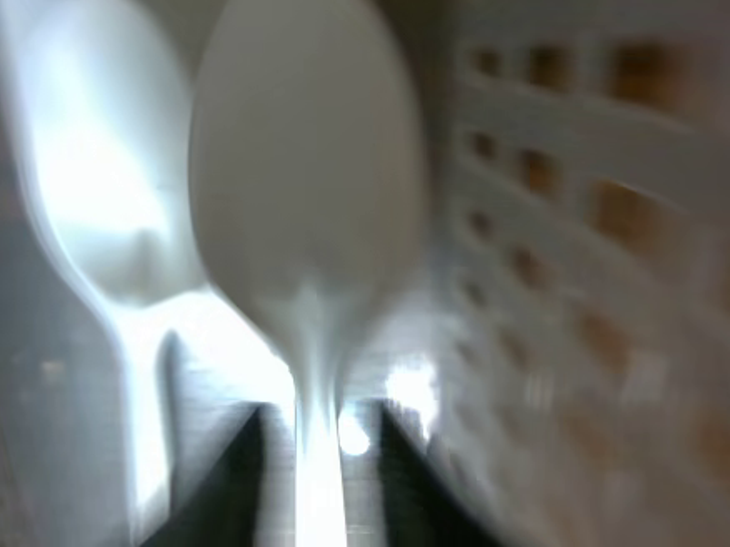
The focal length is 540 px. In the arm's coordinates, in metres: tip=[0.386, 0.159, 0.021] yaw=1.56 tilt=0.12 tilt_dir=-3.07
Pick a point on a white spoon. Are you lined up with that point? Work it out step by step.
White spoon: at (307, 157)
Going straight down, the gripper lands at: (313, 344)
Gap right in the image ~ -0.002 m
Gap up in the image ~ 0.045 m
Image right, in the arm's axes = (cos(yaw), sin(yaw)) = (cos(1.56), sin(1.56)) = (0.011, 1.000)
Image up, in the arm's axes = (-sin(yaw), cos(yaw)) = (-1.000, 0.011)
Move = gap right * image right + gap up * image up = -0.002 * (0.011, 1.000) + 0.045 * (-1.000, 0.011) = (-0.045, -0.002) m
Goal = tip + move = (0.386, 0.159) + (-0.045, -0.002) = (0.341, 0.157) m
Length of the move = sqrt((-0.045)**2 + (-0.002)**2) = 0.045 m
Lined up (within 0.02 m)? 0.045 >= 0.02, so no
